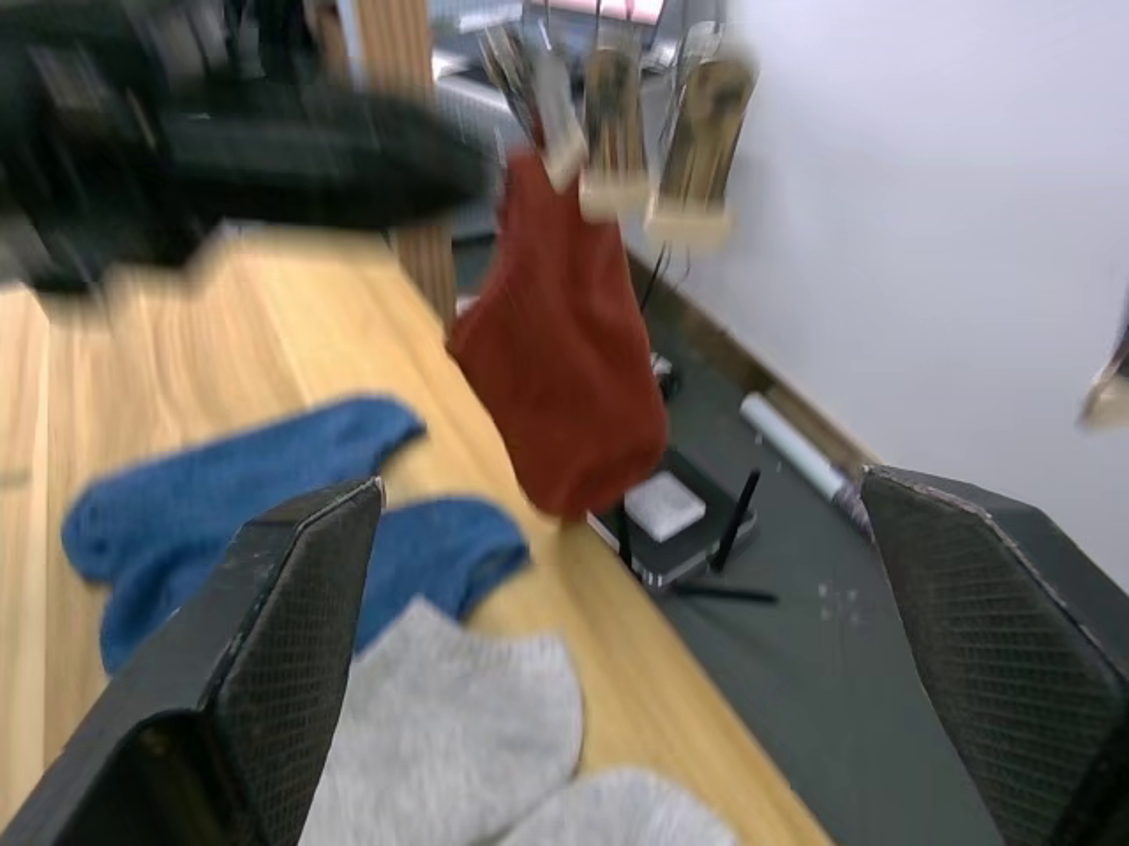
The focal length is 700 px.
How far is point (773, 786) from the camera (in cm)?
26.2
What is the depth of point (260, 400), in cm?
42.6
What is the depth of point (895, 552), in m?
0.10
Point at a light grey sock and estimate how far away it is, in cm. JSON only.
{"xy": [461, 730], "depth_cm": 27.1}
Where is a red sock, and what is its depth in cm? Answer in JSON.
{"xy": [551, 348], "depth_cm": 26.7}
